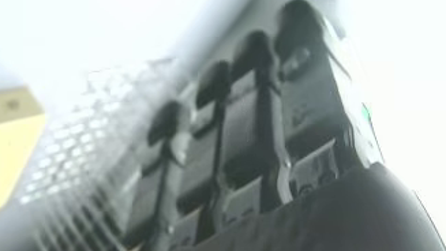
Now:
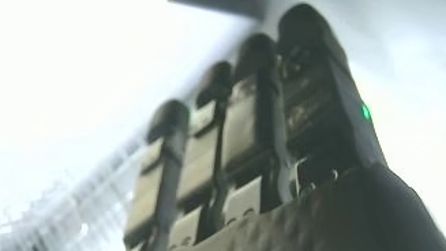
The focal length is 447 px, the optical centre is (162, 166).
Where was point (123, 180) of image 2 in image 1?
hidden
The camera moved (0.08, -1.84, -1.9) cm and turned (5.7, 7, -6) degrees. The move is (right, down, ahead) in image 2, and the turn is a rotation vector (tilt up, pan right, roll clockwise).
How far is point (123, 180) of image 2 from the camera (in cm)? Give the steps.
In image 1: hidden, so can't triangulate
Estimated depth ≈ 52.0 cm
